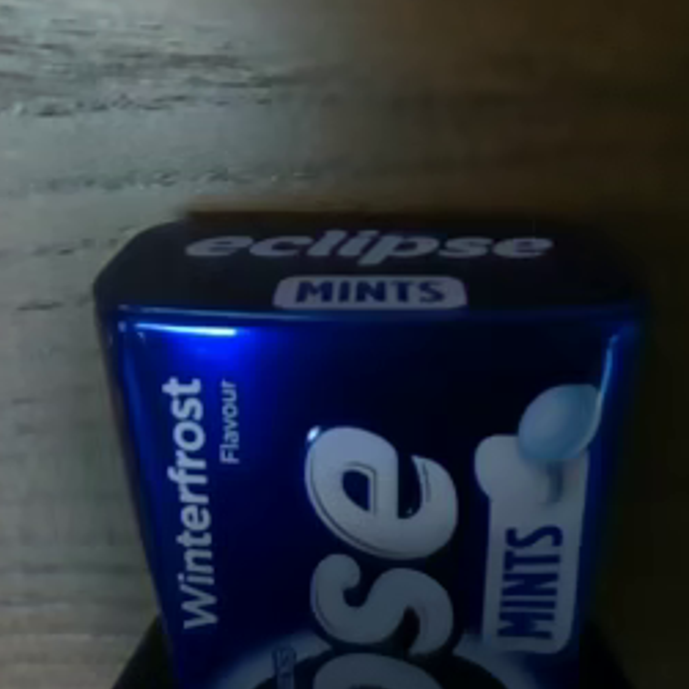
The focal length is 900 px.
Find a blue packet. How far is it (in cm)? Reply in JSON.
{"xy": [369, 366], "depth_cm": 5.8}
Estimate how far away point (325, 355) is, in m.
0.06
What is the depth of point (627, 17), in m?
0.07
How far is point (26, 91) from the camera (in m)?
0.07
